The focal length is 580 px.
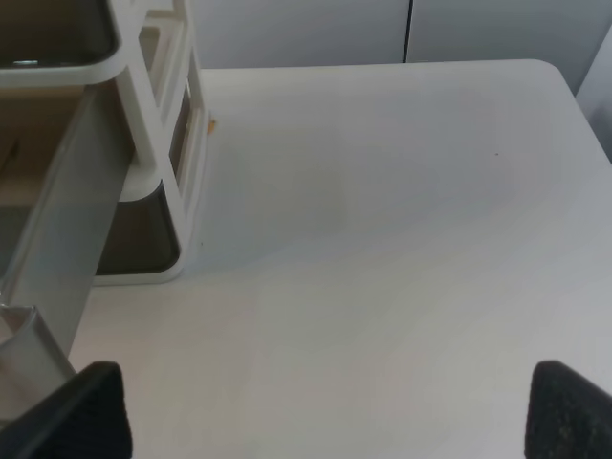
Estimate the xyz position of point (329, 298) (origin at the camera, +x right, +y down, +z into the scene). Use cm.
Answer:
(1.6, 5.3, 44.9)

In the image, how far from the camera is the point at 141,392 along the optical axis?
0.398m

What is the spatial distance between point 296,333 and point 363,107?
277mm

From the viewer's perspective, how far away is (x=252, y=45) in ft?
2.361

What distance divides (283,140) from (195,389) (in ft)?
0.876

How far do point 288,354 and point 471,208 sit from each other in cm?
21.3

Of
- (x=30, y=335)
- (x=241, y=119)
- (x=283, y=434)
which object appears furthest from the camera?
(x=241, y=119)

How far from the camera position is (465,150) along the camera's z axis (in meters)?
0.564

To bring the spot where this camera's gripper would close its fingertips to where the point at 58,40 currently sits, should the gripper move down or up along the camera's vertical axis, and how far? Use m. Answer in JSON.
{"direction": "up", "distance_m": 0.130}

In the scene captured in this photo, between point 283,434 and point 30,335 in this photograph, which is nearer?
point 30,335

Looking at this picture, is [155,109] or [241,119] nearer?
[155,109]

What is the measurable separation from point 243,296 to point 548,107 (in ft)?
1.252

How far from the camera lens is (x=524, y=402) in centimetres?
11.0

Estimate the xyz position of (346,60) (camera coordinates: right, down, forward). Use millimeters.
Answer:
(48, -214, 735)

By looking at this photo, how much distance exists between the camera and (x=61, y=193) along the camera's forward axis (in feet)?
0.965

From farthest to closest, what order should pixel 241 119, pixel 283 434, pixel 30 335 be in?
pixel 241 119 → pixel 283 434 → pixel 30 335

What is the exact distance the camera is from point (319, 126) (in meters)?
0.586

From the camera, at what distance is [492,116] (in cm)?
59.8

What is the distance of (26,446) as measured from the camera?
88mm

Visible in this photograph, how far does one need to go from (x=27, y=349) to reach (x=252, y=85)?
443 millimetres

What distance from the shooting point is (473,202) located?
0.518 meters

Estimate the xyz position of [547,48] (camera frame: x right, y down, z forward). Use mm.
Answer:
(295, -225, 726)

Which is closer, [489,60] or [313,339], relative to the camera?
[313,339]

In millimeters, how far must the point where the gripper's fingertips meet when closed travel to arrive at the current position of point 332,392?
292

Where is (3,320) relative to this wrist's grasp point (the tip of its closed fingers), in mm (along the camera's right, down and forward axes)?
(-127, 7, 121)

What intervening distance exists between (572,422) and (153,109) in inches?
13.65

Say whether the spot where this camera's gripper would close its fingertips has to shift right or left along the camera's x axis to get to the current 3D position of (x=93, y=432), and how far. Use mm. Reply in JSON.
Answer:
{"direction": "left", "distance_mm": 40}
